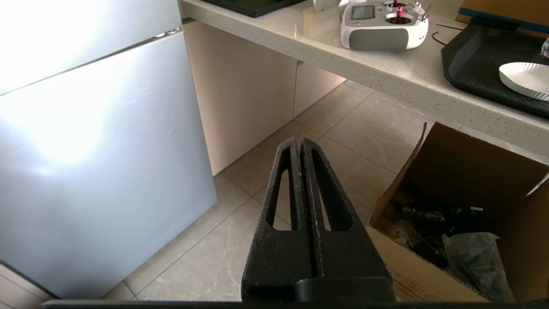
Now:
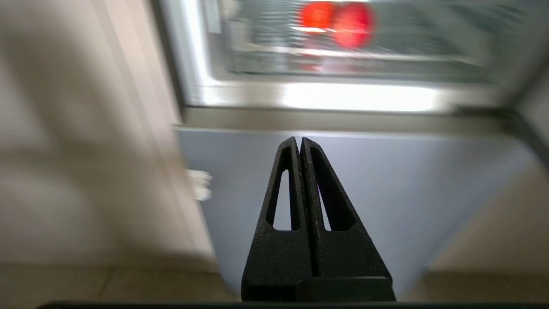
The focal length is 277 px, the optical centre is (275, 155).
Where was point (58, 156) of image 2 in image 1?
out of view
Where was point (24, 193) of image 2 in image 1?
out of view
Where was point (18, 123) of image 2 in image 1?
out of view
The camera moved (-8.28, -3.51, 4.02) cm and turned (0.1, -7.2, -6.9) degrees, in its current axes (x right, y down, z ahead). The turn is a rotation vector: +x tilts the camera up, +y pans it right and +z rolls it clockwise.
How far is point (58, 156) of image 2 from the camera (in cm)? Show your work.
In image 1: out of view, so can't triangulate
Estimated depth ≈ 61.0 cm
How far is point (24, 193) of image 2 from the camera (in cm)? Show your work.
In image 1: out of view, so can't triangulate
Estimated depth ≈ 71.4 cm
